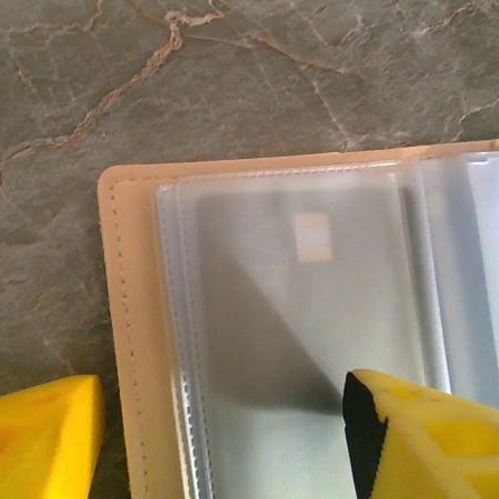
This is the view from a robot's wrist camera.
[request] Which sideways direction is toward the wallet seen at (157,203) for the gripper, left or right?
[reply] left
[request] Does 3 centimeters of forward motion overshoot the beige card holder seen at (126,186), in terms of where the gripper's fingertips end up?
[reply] yes
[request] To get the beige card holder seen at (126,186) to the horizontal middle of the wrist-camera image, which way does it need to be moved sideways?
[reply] right
